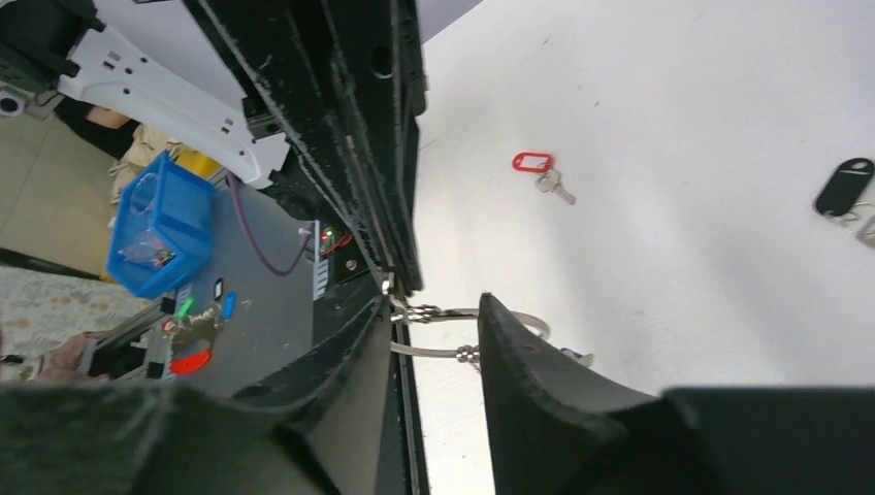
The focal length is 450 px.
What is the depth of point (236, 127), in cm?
48.0
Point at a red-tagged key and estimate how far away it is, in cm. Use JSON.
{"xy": [532, 162], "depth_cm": 48.2}
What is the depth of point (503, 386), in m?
0.095
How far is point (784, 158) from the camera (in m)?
0.345
